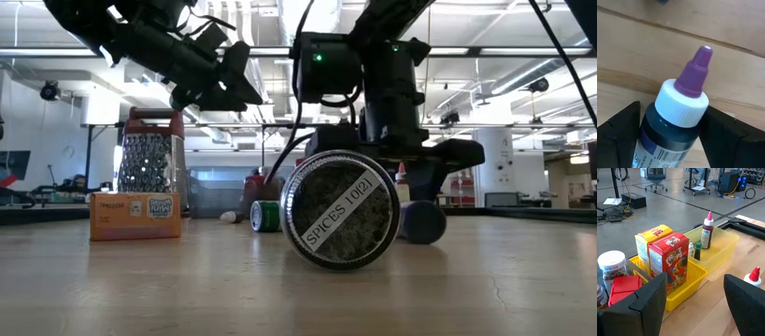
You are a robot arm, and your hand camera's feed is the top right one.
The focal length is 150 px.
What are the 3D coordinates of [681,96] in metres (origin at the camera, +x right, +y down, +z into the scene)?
(0.000, 0.006, 0.078)

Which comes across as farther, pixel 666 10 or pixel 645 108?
pixel 645 108

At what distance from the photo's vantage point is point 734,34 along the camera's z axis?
8.8 cm

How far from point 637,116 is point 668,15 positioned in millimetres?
59

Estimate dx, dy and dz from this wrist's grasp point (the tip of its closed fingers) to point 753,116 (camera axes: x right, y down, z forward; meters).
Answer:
(0.060, 0.006, 0.010)

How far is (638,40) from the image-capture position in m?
0.082

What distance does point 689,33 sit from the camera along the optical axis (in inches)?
3.33

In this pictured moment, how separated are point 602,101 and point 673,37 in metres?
0.064

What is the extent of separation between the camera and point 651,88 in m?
0.098

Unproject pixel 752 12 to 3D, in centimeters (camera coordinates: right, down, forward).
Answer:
(3.6, -3.7, 8.4)

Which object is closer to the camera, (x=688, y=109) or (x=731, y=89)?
(x=688, y=109)

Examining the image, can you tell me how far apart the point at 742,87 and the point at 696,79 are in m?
0.044

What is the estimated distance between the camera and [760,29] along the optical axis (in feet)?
0.293

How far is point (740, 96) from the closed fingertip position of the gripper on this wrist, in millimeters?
49

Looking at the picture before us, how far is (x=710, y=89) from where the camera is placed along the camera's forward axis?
0.340 feet

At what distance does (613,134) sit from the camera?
0.057 metres

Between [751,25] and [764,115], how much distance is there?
0.221 feet

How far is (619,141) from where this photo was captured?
2.26 inches

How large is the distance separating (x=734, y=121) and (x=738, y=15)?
54 mm

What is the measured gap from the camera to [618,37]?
0.260ft

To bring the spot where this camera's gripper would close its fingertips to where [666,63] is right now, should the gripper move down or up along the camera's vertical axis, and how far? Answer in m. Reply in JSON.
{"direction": "up", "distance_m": 0.030}

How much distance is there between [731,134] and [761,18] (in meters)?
0.062

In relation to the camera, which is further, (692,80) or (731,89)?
(731,89)

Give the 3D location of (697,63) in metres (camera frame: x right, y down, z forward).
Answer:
(0.008, -0.010, 0.075)

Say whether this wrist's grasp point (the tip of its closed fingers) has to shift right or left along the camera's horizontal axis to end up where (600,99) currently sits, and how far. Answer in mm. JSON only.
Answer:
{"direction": "left", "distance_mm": 47}
